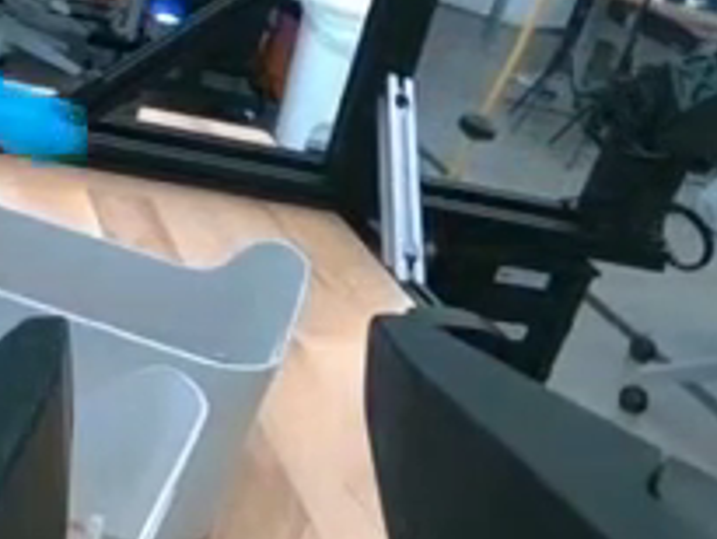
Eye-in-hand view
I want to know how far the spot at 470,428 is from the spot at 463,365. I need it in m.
0.011 m.
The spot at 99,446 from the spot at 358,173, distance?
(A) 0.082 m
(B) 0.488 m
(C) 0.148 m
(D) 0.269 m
(B) 0.488 m
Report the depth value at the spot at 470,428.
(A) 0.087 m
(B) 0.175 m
(A) 0.087 m
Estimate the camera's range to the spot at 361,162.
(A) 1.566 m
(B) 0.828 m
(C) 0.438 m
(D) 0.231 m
(B) 0.828 m
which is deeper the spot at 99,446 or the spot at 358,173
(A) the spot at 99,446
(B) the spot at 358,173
(B) the spot at 358,173
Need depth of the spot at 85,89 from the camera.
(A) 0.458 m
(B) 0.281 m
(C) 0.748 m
(C) 0.748 m
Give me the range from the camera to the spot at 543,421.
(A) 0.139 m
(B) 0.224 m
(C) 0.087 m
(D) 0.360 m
(C) 0.087 m
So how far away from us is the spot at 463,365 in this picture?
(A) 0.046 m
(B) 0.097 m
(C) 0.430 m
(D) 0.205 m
(B) 0.097 m
